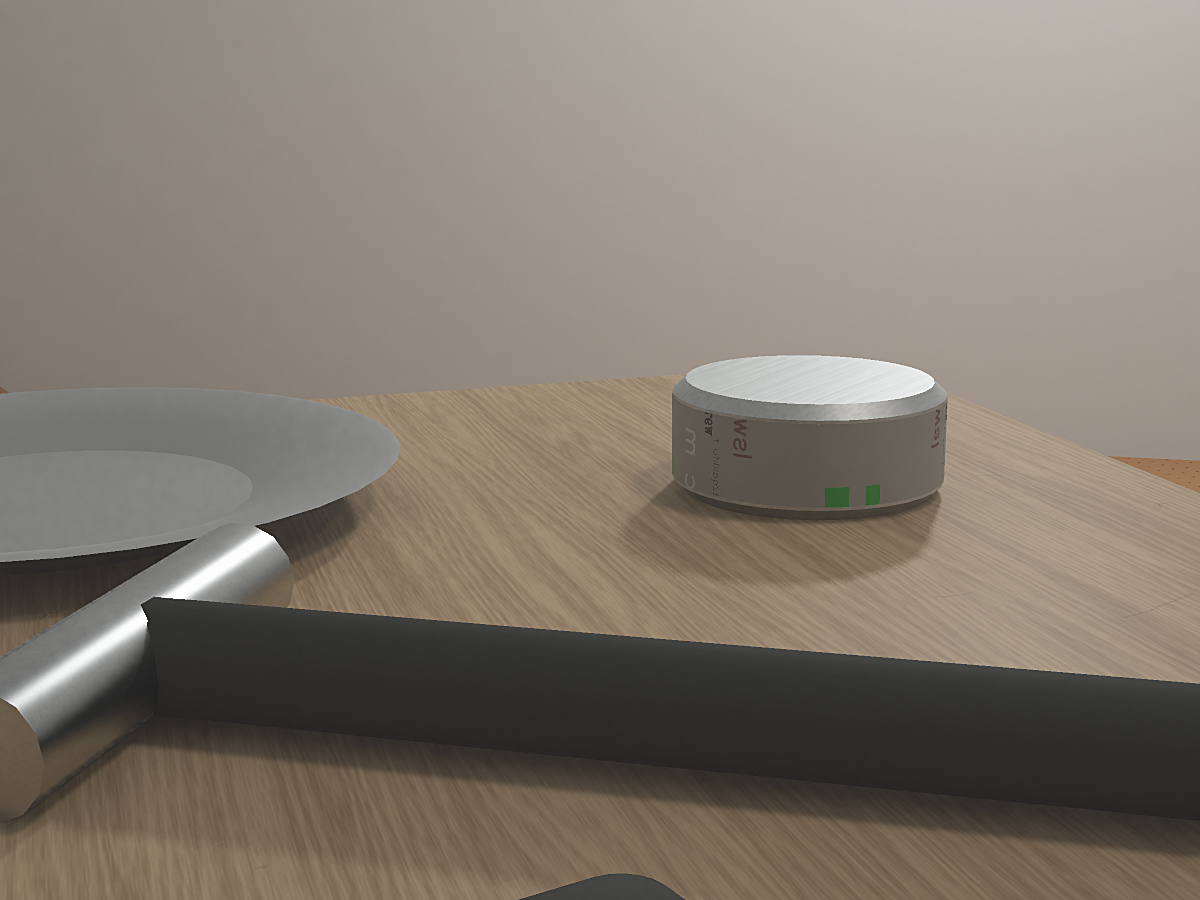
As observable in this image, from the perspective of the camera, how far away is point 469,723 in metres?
0.343

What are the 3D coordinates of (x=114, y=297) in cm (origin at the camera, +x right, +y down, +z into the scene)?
(-107.1, -33.6, 387.3)

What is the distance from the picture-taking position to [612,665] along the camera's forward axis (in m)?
0.337

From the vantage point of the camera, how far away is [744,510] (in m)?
0.523

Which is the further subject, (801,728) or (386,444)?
(386,444)

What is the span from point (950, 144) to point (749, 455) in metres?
3.003

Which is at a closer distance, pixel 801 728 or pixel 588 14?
pixel 801 728

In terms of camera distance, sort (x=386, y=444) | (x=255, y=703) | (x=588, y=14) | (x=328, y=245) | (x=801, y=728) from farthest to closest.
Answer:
1. (x=328, y=245)
2. (x=588, y=14)
3. (x=386, y=444)
4. (x=255, y=703)
5. (x=801, y=728)

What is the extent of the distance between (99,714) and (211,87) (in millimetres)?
3543

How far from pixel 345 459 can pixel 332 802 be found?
218 mm

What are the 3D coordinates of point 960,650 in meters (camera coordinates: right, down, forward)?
(0.084, 0.047, 0.411)

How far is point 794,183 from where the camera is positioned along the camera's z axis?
347.6cm

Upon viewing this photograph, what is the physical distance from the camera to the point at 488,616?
1.429 ft

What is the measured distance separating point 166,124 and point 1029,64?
5.876ft

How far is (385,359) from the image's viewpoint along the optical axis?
376.1cm

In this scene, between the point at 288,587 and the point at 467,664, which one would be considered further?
the point at 288,587

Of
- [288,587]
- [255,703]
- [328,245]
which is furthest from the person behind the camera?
[328,245]

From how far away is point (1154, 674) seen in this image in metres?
0.395

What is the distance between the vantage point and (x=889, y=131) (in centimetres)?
341.1

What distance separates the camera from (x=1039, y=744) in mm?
316

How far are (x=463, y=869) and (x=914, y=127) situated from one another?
3.233 meters

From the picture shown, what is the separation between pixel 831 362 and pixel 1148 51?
2.947 metres

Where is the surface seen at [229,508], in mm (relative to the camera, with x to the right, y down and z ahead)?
(-109, 17, 518)
